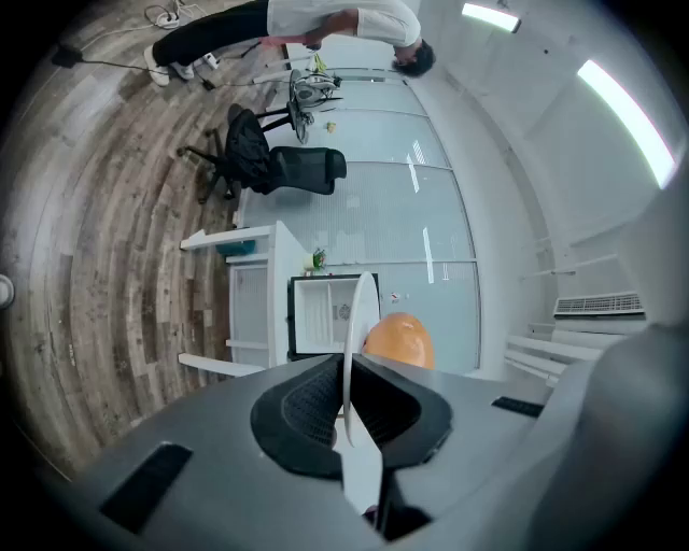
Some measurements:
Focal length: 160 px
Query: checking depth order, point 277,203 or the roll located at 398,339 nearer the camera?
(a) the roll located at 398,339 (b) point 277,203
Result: a
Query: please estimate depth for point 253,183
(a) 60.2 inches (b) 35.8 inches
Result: b
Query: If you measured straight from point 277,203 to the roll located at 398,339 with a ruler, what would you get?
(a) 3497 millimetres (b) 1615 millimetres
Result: b
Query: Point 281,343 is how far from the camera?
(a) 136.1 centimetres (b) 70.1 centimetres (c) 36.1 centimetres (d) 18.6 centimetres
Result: b
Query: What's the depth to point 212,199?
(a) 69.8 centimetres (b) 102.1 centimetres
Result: b
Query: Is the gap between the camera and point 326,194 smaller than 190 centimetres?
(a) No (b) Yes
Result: b
